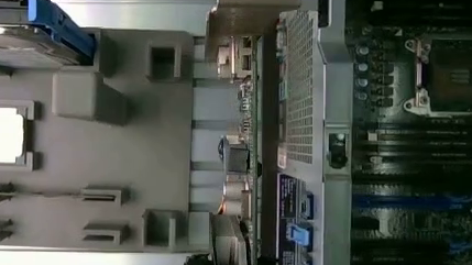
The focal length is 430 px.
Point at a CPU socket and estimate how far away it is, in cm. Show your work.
Position in the image: (459, 69)
Edge pixels: (456, 116), (457, 36)
Size in the image = √((457 - 456)² + (116 - 36)²) = 80 px
Physical size ≈ 7.3 cm
Distance from the camera = focal length × physical size / size in the image = 430 × 7.3 / 80 = 39.2 cm
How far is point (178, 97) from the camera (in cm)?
40.9
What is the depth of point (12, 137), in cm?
39.2
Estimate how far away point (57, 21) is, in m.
0.278
